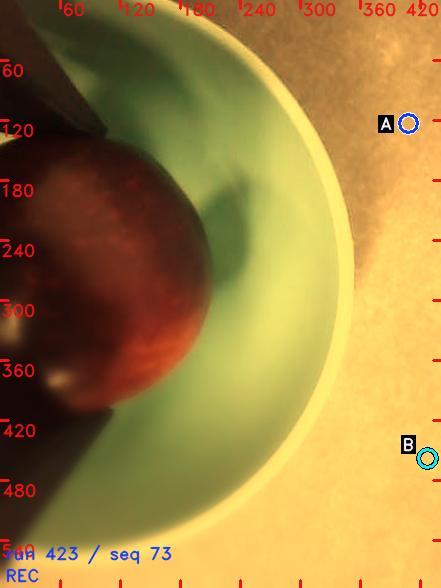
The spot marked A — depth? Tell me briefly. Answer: About 169mm.
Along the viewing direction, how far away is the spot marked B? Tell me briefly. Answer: It's roughly 181mm from the lens.
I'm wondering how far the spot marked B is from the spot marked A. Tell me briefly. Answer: The distance is about 107mm.
